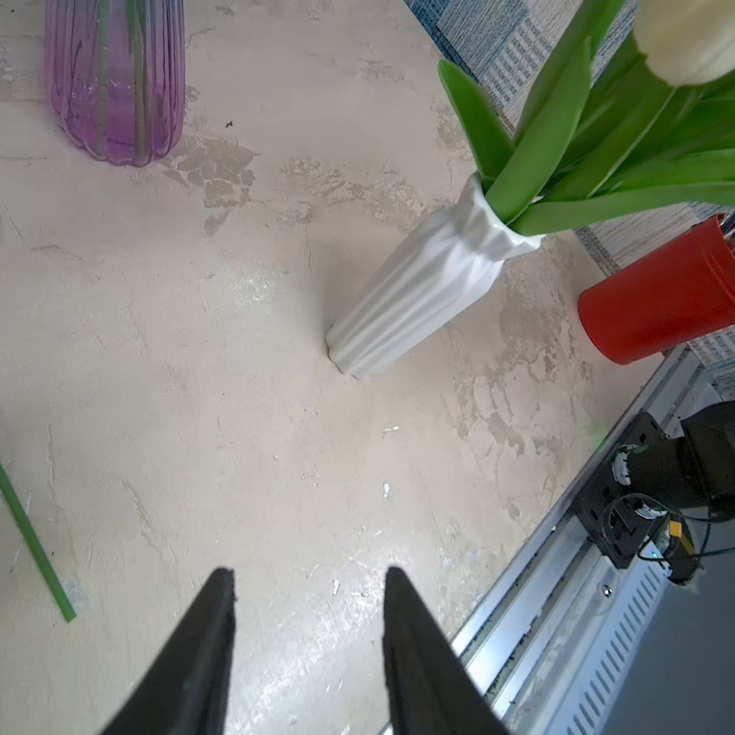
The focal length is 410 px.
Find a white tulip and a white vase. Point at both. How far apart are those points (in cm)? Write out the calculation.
White tulip: pixel (697, 39), depth ≈ 11.8 cm
White vase: pixel (444, 266), depth ≈ 24.1 cm
Gap in the image plane ≈ 4.9 cm
Depth gap = 24.1 - 11.8 = 12.3 cm
Straight-line distance = √(gap in the image plane² + depth gap²) = √(4.9² + 12.3²) = 13.2 cm
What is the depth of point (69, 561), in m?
0.240
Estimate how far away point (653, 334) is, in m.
0.485
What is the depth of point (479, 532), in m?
0.356
